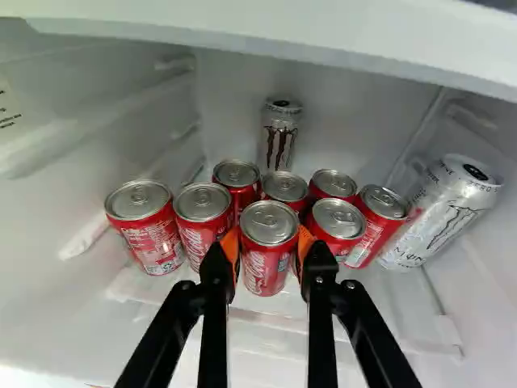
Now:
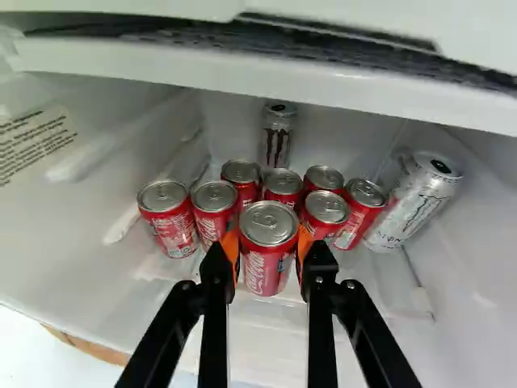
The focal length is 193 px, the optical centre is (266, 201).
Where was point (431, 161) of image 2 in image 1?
[464, 165]
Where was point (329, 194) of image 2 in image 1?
[340, 202]
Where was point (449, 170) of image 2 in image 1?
[485, 178]
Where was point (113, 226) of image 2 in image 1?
[73, 237]
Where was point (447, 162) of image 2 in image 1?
[482, 168]
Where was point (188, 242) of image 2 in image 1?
[170, 256]
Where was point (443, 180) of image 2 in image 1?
[480, 188]
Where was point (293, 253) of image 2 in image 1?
moved
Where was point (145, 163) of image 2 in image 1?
[120, 160]
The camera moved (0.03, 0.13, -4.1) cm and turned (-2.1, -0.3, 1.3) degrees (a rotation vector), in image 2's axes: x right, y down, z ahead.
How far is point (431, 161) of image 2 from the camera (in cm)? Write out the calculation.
Match in image 1: (464, 165)
Lens distortion: small
With the camera's turn undone = (464, 165) rotated by (2.1, 0.3, -1.3) degrees = (467, 153)
Parallax in x = 467 - 431 = 36 px
Pixels from centre = 467 - 266 = 201 px
Depth = (focal length * move right - pixels from centre * move ahead) / parallax = (193 * 0.03 - 201 * (-4.1)) / 36 = (5.79 - (-824.1)) / 36 = 829.89 / 36 = 23.1 cm
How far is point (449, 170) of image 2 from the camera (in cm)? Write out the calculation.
Match in image 1: (485, 178)
Lens distortion: too large to triangulate
Estimated depth ~ 21.5 cm
